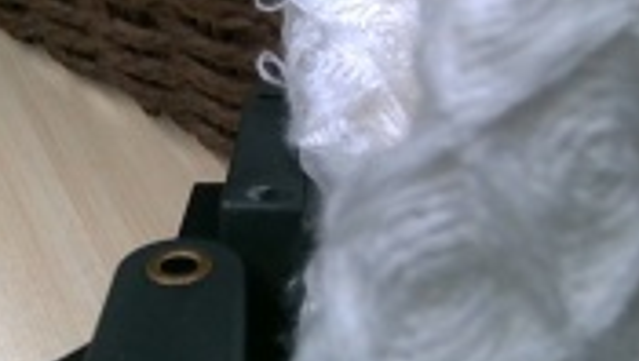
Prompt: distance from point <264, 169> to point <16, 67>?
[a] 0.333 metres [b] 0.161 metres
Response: b

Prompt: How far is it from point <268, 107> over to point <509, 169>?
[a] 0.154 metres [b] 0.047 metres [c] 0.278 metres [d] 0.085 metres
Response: b

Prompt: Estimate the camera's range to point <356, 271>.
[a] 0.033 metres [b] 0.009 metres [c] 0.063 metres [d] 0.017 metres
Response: c

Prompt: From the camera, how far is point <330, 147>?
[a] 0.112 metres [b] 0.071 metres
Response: b

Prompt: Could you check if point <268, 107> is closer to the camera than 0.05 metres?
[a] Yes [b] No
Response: b

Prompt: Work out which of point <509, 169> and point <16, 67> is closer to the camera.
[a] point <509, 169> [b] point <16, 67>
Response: a

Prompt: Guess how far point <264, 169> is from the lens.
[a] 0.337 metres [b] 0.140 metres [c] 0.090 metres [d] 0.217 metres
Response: c

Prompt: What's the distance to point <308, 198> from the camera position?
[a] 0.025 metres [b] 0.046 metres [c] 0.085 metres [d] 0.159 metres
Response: c

